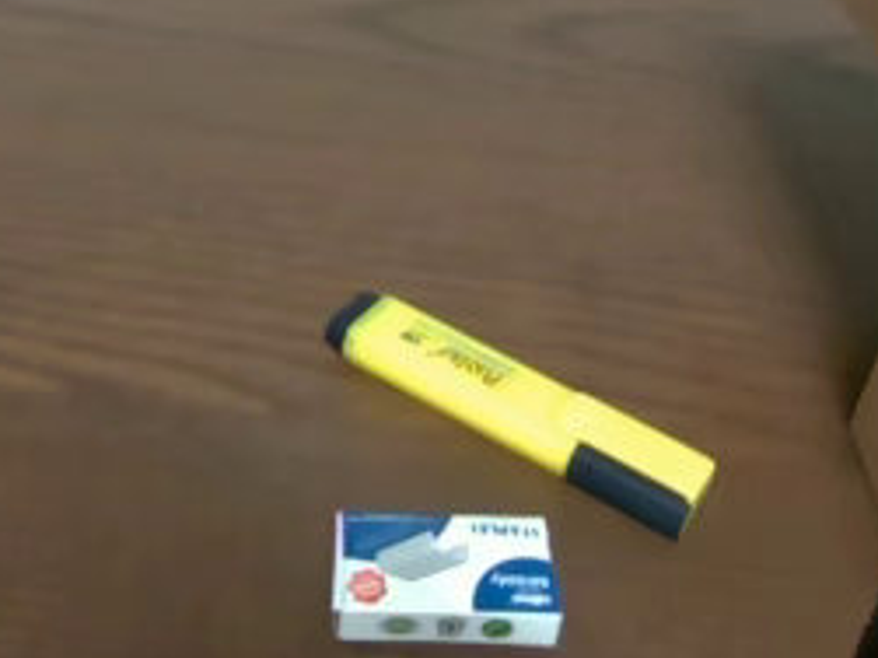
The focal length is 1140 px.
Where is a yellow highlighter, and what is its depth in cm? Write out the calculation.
Position in the image: (582, 442)
Endpoints: (346, 308), (698, 503)
Size in pixels = √((698 - 346)² + (503 - 308)²) = 402 px
Physical size ≈ 11.3 cm
Distance = focal length × physical size / size in pixels = 1140 × 11.3 / 402 = 32.0 cm
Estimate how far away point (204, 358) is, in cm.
34.6
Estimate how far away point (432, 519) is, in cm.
28.2
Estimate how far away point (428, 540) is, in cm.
27.6
